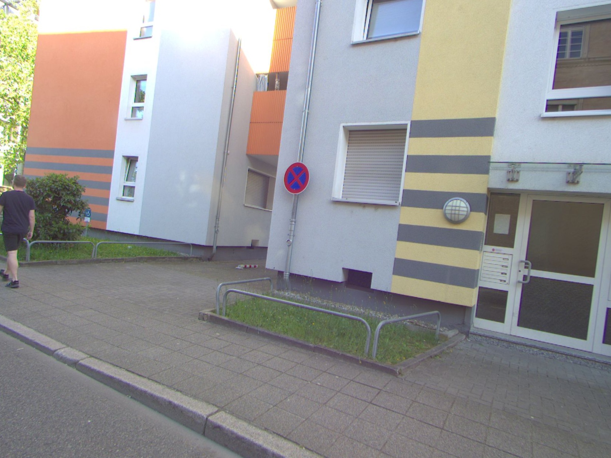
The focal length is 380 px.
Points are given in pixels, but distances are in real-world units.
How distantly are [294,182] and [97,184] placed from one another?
1021 cm

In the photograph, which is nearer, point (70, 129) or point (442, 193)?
point (442, 193)

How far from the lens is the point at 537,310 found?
5721 mm

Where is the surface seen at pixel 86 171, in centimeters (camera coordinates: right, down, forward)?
(-835, -210, 1429)

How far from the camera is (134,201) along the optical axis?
1312cm

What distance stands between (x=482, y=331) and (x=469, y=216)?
174 cm

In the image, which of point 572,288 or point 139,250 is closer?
point 572,288

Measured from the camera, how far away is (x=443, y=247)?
594 centimetres

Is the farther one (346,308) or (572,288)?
(346,308)

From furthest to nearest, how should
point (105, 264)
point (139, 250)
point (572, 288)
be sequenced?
point (139, 250)
point (105, 264)
point (572, 288)

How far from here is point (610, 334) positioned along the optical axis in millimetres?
5231

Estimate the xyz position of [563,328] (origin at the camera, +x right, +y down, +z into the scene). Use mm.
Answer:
(3729, 1392, 5481)

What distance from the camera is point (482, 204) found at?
226 inches

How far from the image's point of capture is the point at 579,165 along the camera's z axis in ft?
15.4

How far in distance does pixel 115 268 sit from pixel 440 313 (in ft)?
23.8

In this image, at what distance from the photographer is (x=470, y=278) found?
5735 mm

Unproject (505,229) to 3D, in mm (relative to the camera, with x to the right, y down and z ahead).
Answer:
(3154, 10, 6011)

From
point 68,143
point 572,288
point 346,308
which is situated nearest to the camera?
point 572,288

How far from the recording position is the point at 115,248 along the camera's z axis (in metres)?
10.4

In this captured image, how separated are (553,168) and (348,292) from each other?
3637 mm

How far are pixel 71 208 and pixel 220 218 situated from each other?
434 centimetres

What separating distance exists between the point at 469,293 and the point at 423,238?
3.46ft

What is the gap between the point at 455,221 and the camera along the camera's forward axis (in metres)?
5.86
